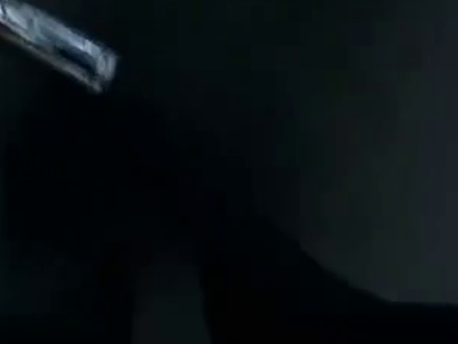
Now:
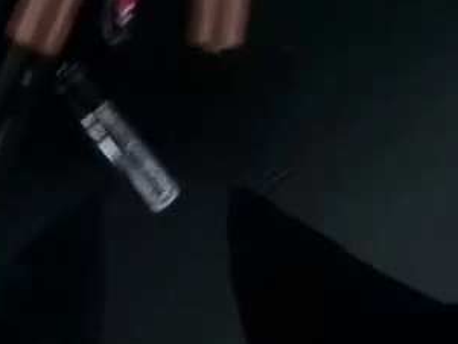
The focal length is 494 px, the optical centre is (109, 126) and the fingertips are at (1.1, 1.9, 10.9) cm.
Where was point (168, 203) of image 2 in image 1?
[106, 78]
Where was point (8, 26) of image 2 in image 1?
out of view
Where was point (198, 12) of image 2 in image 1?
out of view
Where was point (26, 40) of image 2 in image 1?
out of view
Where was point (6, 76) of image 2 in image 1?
out of view
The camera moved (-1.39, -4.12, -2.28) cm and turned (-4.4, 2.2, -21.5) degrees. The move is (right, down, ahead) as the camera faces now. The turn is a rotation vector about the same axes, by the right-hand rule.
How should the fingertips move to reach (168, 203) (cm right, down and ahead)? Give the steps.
Same point in image 1: (106, 78)
Lens distortion: small
Corrected for the turn = (106, 78) rotated by (4.4, -2.2, 21.5) degrees = (112, 39)
Parallax in y = 39 - 203 = -164 px
Pixels from centre = 39 - 126 = -87 px
Depth = (focal length * move down - pixels from centre * move ahead) / parallax = (494 * (-4.12) - (-87) * (-2.28)) / (-164) = (-2035.28 - 198.36) / (-164) = -2233.64 / (-164) = 13.6 cm
Right of the camera = (x - centre x) * depth / focal length = (168 - 109) * 13.6 / 494 = 1.6 cm
Down from the camera = (y - centre y) * depth / focal length = (203 - 126) * 13.6 / 494 = 2.1 cm
From the fingertips = (right, down, depth) - fingertips = (1.6, 2.1, 13.6) - (1.1, 1.9, 10.9) = (0.5, 0.2, 2.7) cm
If I closed now, would that point be between the fingertips? no
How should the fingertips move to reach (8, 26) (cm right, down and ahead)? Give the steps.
Same point in image 1: out of view, so can't triangulate
Estimated depth: about 11.6 cm
Right of the camera = (x - centre x) * depth / focal length = (8 - 109) * 11.6 / 494 = -2.4 cm
Down from the camera = (y - centre y) * depth / focal length = (26 - 126) * 11.6 / 494 = -2.3 cm
From the fingertips = (right, down, depth) - fingertips = (-2.4, -2.3, 11.6) - (1.1, 1.9, 10.9) = (-3.5, -4.2, 0.7) cm
If I closed now, would that point be between the fingertips? no
